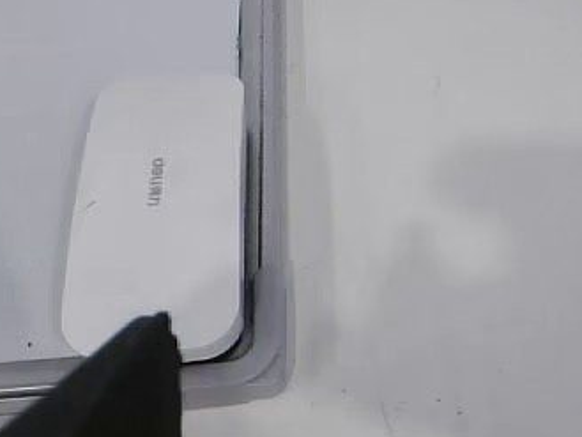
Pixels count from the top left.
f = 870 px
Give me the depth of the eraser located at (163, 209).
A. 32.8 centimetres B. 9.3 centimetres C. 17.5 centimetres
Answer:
A
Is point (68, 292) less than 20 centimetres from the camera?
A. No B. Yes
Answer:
A
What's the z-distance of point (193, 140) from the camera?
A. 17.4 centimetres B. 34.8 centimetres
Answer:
B
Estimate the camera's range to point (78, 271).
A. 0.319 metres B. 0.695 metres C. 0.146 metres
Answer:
A
